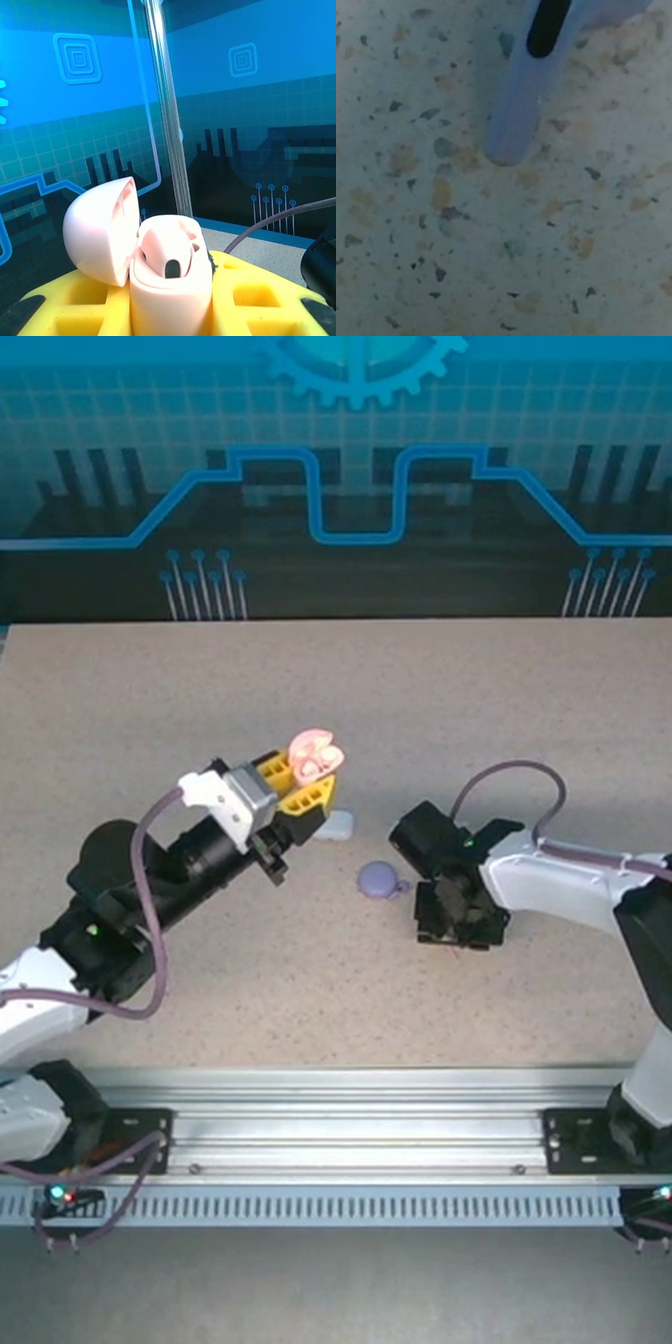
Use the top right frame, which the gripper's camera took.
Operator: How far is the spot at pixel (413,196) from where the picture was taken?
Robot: around 8.2 cm
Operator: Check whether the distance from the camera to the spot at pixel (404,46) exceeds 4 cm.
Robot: yes
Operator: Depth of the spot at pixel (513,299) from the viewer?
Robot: around 8.6 cm
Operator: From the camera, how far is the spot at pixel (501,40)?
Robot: around 7.7 cm
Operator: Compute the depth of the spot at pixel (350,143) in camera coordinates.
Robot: around 7.9 cm
